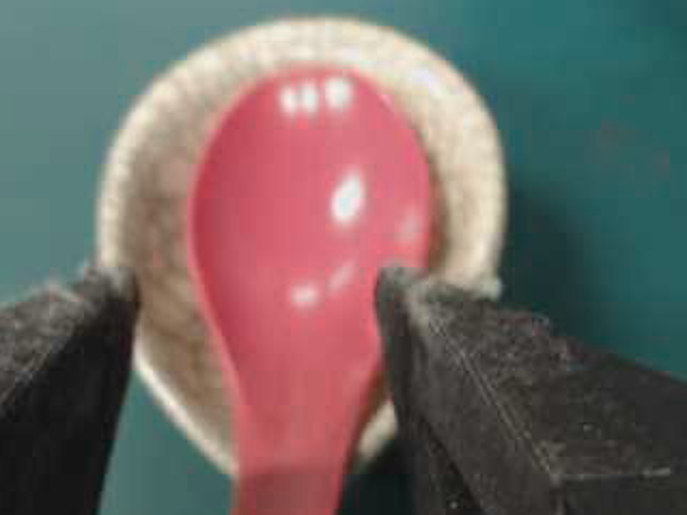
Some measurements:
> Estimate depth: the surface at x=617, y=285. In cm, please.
24.2
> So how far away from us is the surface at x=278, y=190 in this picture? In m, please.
0.230
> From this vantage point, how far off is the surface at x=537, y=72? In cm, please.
27.7
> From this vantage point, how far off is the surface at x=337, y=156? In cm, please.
23.2
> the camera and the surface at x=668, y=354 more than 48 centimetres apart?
No
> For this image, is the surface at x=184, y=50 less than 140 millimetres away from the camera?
No
